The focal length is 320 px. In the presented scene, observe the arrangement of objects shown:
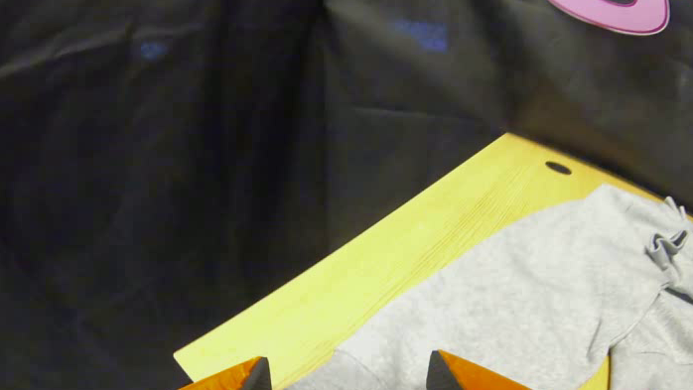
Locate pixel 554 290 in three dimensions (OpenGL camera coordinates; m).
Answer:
(0.177, -0.086, -0.215)

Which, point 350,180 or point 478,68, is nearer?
point 478,68

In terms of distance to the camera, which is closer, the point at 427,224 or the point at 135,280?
the point at 427,224

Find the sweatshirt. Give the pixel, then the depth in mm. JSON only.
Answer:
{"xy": [506, 311], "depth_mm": 199}

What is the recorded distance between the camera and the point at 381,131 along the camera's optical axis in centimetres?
70.3

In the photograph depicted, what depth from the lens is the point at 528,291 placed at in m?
0.216

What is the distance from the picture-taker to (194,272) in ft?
1.641

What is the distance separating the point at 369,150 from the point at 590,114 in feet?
1.683

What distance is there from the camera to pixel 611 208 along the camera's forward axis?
1.063ft

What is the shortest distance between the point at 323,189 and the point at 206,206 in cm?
36.7

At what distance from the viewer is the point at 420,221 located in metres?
0.304

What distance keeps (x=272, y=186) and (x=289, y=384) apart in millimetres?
517

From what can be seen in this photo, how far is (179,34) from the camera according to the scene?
0.328 metres

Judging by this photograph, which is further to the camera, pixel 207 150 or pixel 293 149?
pixel 293 149

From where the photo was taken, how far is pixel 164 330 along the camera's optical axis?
46.0 cm

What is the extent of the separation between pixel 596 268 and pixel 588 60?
0.504 meters

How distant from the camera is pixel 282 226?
69.7 cm

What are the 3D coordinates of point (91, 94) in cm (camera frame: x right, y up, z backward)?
(-30.1, 14.7, -27.1)
